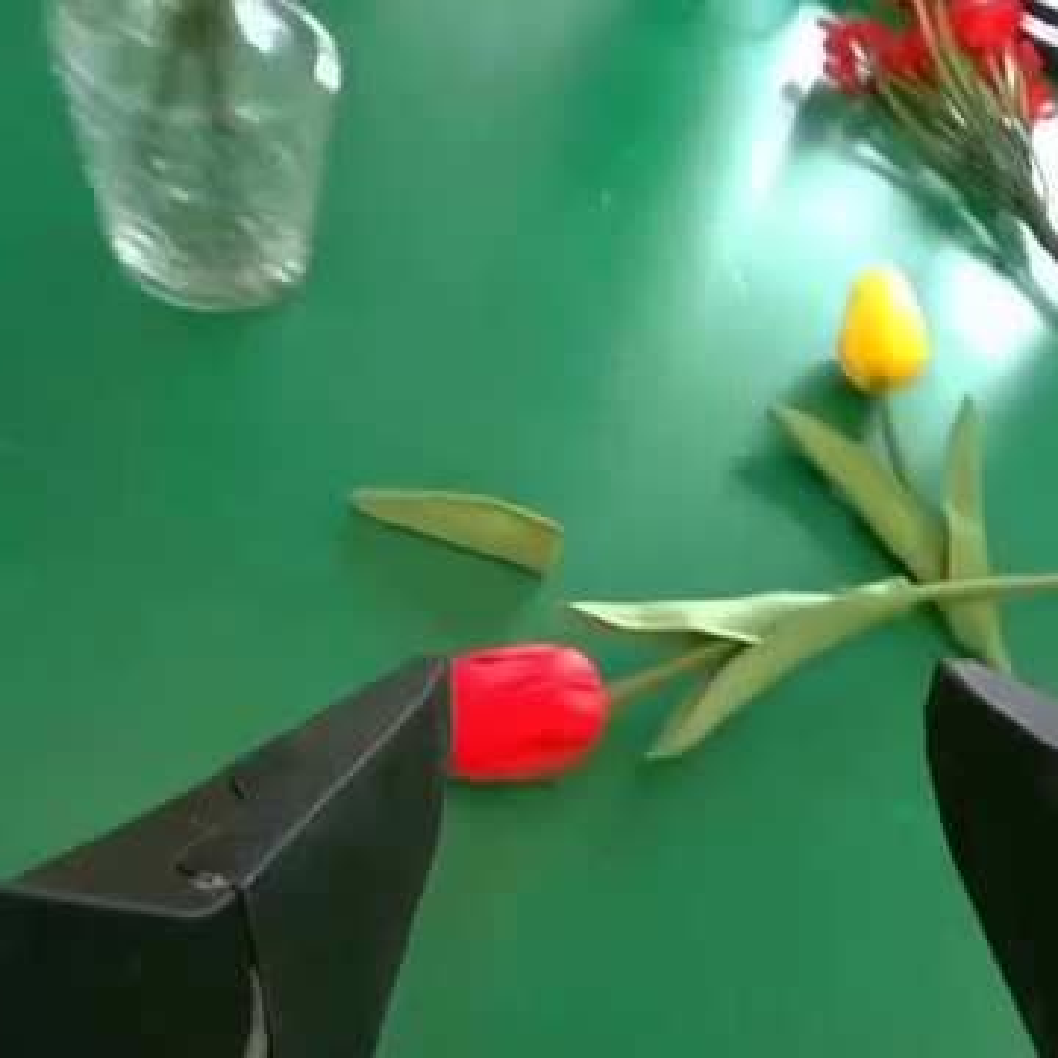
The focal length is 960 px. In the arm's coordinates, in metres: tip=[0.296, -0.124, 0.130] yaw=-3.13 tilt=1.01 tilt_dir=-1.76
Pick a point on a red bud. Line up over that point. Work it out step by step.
Red bud: at (518, 709)
Spot straight below the gripper: (436, 968)
Gap right in the picture ≈ 0.011 m
Gap up in the picture ≈ 0.055 m
Picture right, in the arm's axes = (cos(yaw), sin(yaw)) = (cos(-3.13), sin(-3.13)) = (-1.000, -0.012)
Picture up, in the arm's axes = (-sin(yaw), cos(yaw)) = (0.012, -1.000)
Move = gap right × picture right + gap up × picture up = 0.011 × (-1.000, -0.012) + 0.055 × (0.012, -1.000) = (-0.010, -0.055) m
New position = tip + move = (0.296, -0.124) + (-0.010, -0.055) = (0.286, -0.179) m
Distance to move = √((-0.010)² + (-0.055)²) = 0.056 m
Already lined up (within 0.02 m)? 0.056 ≥ 0.02, so no
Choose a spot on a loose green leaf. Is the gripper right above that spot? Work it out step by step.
Loose green leaf: at (462, 530)
Spot straight below the gripper: (436, 968)
Gap right in the picture ≈ -0.005 m, ignoring height (the point only appears right of the landing spot because of the viewpoint)
Gap up in the picture ≈ 0.118 m
Picture right, in the arm's axes = (cos(yaw), sin(yaw)) = (cos(-3.13), sin(-3.13)) = (-1.000, -0.012)
Picture up, in the arm's axes = (-sin(yaw), cos(yaw)) = (0.012, -1.000)
Move = gap right × picture right + gap up × picture up = -0.005 × (-1.000, -0.012) + 0.118 × (0.012, -1.000) = (0.006, -0.118) m
New position = tip + move = (0.296, -0.124) + (0.006, -0.118) = (0.302, -0.242) m
Distance to move = √(0.006² + (-0.118)²) = 0.118 m
Lined up (within 0.02 m)? 0.118 ≥ 0.02, so no
